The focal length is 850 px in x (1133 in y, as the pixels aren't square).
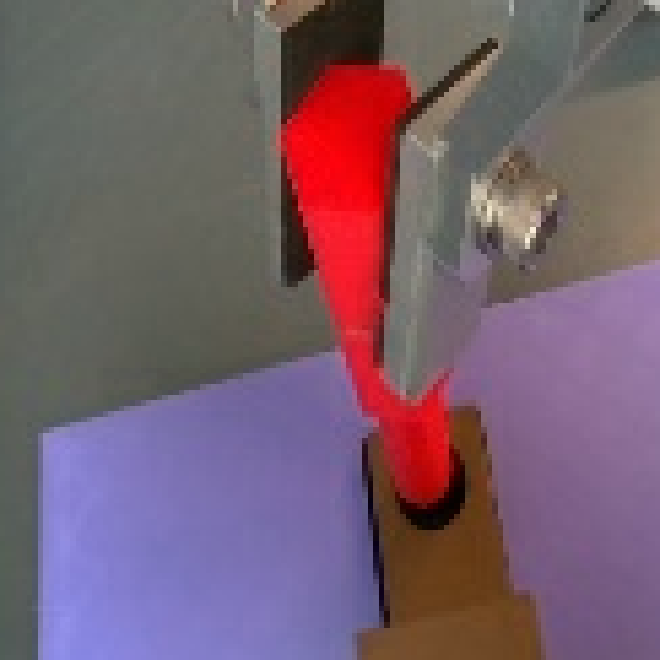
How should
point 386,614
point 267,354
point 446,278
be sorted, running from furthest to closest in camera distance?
point 267,354 > point 386,614 > point 446,278

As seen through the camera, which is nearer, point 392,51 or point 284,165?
point 284,165

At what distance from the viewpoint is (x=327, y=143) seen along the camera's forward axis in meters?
0.143

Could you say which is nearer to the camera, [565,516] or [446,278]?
[446,278]

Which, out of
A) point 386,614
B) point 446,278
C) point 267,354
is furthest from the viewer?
point 267,354

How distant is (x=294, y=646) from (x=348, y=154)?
117 millimetres

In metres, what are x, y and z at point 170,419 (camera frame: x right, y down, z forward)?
(-0.048, 0.020, 0.254)

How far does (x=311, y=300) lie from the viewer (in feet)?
1.066

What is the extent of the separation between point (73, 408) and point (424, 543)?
170mm

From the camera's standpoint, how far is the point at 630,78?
0.332 meters

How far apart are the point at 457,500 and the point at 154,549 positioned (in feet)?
0.287

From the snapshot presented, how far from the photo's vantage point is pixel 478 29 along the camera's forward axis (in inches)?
13.96

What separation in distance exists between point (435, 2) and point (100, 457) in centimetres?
20.5

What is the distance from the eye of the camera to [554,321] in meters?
0.241

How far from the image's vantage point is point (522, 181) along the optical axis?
0.369 feet

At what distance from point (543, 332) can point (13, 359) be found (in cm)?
21.5

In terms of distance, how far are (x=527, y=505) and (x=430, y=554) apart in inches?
1.18

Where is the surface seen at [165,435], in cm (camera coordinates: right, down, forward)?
(-4.9, 2.4, 25.2)

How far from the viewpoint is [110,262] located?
13.80 inches

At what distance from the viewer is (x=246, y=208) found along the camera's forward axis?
34.7 cm

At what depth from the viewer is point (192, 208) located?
352 millimetres

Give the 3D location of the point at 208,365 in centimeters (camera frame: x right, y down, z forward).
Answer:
(-4.6, 1.0, 32.3)

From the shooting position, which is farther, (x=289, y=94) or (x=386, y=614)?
(x=386, y=614)
